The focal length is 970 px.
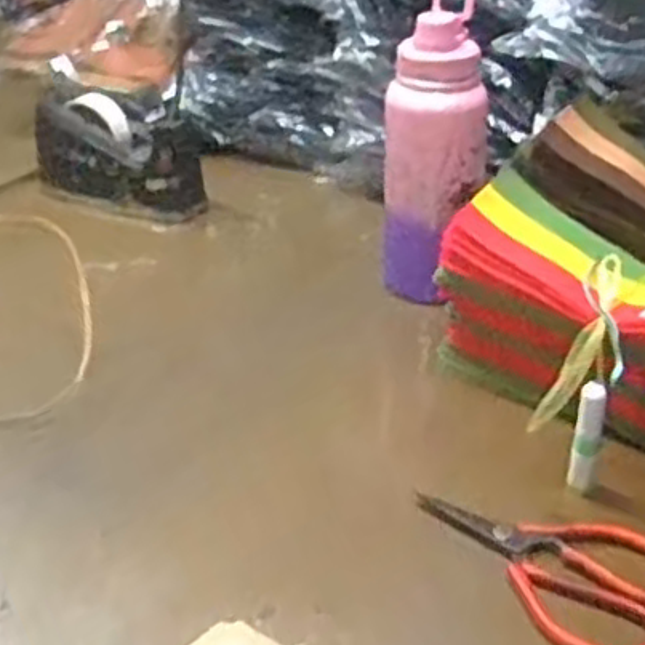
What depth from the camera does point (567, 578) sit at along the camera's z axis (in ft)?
1.997

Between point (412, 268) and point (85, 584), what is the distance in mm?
410

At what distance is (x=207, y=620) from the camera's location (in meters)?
0.598

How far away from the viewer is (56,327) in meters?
0.896

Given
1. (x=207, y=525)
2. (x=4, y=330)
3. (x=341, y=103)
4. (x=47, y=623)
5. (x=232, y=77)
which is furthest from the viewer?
(x=232, y=77)

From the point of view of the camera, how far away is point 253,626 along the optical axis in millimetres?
593

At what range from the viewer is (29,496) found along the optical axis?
27.72 inches

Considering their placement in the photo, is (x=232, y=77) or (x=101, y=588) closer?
(x=101, y=588)

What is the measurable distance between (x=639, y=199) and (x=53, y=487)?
48.4 cm

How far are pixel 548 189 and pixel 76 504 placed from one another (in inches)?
16.97

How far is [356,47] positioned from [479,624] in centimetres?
63.5

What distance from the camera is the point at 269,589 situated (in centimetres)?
62.4

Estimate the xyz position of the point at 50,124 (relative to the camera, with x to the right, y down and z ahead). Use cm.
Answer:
(-30.6, -22.6, 110.1)

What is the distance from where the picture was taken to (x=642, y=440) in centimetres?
70.6

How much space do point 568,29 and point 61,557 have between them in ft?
1.900

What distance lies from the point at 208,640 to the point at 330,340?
462 mm

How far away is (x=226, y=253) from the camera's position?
113.3 cm

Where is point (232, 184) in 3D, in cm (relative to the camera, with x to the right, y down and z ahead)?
(-10.9, -17.1, 119.3)

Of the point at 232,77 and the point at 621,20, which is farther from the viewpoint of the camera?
the point at 232,77

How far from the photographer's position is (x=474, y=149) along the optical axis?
0.831 metres

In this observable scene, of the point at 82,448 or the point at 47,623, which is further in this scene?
the point at 82,448

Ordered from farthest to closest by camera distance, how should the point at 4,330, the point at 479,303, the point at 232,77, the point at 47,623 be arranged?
the point at 232,77, the point at 4,330, the point at 479,303, the point at 47,623

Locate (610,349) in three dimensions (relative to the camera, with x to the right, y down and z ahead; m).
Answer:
(0.205, 0.018, 0.683)
